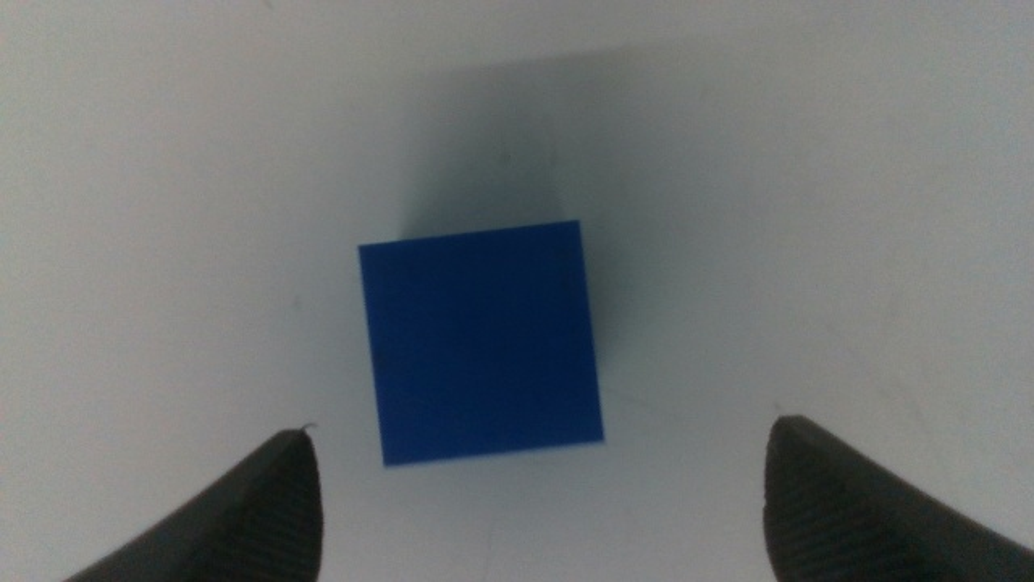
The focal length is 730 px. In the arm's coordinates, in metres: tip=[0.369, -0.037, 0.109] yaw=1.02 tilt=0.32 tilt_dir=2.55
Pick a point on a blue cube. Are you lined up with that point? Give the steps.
Blue cube: at (479, 293)
Where the gripper would land: (538, 409)
Gap right in the image ≈ -0.012 m
Gap up in the image ≈ 0.027 m
Image right, in the arm's axes = (cos(yaw), sin(yaw)) = (cos(1.02), sin(1.02)) = (0.523, 0.852)
Image up, in the arm's axes = (-sin(yaw), cos(yaw)) = (-0.852, 0.523)
Move = gap right × image right + gap up × image up = -0.012 × (0.523, 0.852) + 0.027 × (-0.852, 0.523) = (-0.029, 0.004) m
New position = tip + move = (0.369, -0.037) + (-0.029, 0.004) = (0.340, -0.033) m
Length of the move = √((-0.029)² + 0.004²) = 0.029 m
Lined up (within 0.02 m)? 0.029 ≥ 0.02, so no
